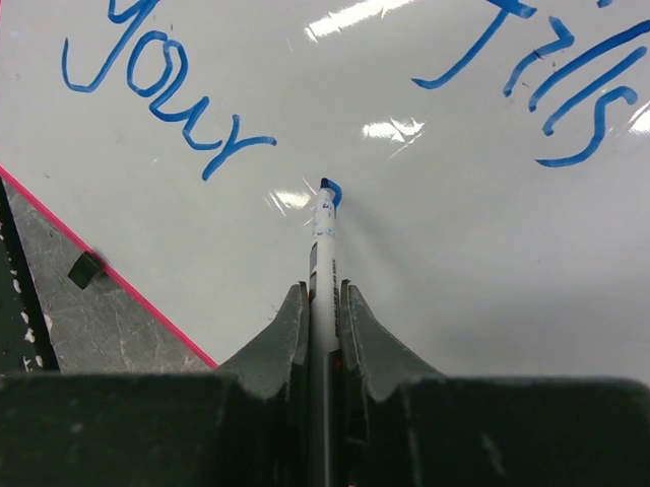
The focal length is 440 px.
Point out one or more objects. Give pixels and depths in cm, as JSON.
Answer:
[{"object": "blue marker", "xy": [323, 253], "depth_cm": 14.9}]

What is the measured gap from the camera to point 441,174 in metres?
0.17

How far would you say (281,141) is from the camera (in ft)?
0.60

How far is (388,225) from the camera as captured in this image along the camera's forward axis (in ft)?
0.60

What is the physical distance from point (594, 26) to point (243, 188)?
0.470 ft

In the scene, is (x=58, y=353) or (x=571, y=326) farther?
(x=58, y=353)

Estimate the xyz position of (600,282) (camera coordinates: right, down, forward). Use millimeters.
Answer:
(103, 15, 161)

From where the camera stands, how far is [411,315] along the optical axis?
0.649 ft

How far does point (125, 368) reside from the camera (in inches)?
11.31

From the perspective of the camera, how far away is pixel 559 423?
3.0 centimetres

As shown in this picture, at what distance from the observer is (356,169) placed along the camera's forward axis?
17.6cm

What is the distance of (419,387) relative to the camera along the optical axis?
0.03 meters

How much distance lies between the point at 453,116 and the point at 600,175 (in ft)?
0.17

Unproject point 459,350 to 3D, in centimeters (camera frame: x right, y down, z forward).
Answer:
(6.1, 4.8, 19.7)

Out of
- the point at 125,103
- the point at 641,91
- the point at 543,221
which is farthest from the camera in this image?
the point at 125,103

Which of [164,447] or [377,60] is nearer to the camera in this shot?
[164,447]

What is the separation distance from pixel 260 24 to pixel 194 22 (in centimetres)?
3.0
